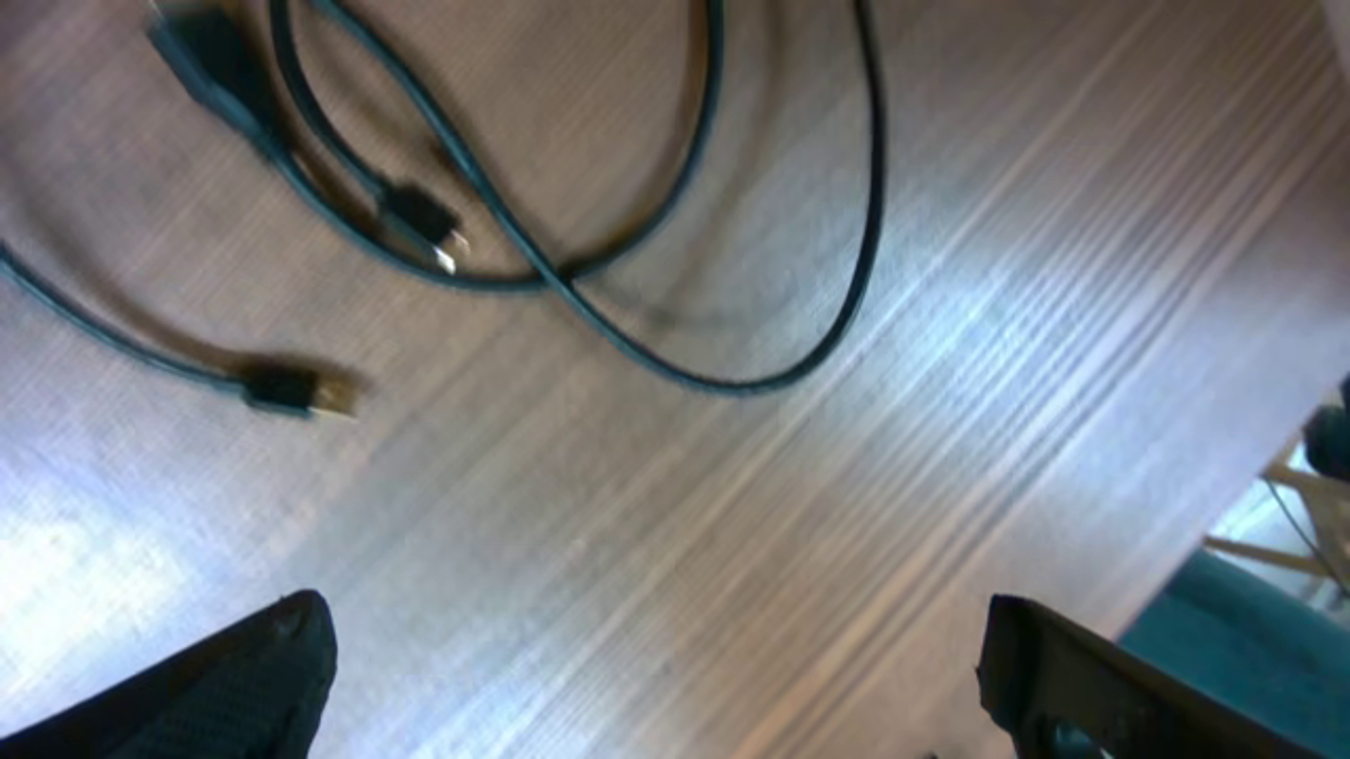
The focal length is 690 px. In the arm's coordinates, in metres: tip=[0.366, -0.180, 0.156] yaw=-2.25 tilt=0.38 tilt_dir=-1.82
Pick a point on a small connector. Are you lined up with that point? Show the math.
Small connector: at (292, 391)
Going straight down, the gripper lands at: (510, 357)
Error right in the picture ≈ -0.071 m
Error up in the picture ≈ -0.005 m
Picture right, in the arm's axes = (cos(yaw), sin(yaw)) = (cos(-2.25), sin(-2.25)) = (-0.628, -0.778)
Picture up, in the arm's axes = (-sin(yaw), cos(yaw)) = (0.778, -0.628)
Move = error right · picture right + error up · picture up = -0.071 · (-0.628, -0.778) + (-0.005) · (0.778, -0.628) = (0.041, 0.058) m
New position = tip + move = (0.366, -0.180) + (0.041, 0.058) = (0.407, -0.122) m
Length of the move = √(0.041² + 0.058²) = 0.071 m
Lined up (within 0.02 m)? 0.071 ≥ 0.02, so no
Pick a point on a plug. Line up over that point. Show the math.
Plug: at (195, 32)
Going straight down, the gripper lands at: (510, 357)
Error right in the picture ≈ -0.080 m
Error up in the picture ≈ 0.100 m
Picture right, in the arm's axes = (cos(yaw), sin(yaw)) = (cos(-2.25), sin(-2.25)) = (-0.628, -0.778)
Picture up, in the arm's axes = (-sin(yaw), cos(yaw)) = (0.778, -0.628)
Move = error right · picture right + error up · picture up = -0.080 · (-0.628, -0.778) + 0.100 · (0.778, -0.628) = (0.128, -0.001) m
New position = tip + move = (0.366, -0.180) + (0.128, -0.001) = (0.494, -0.181) m
Length of the move = √(0.128² + (-0.001)²) = 0.128 m
Already lined up (within 0.02 m)? 0.128 ≥ 0.02, so no
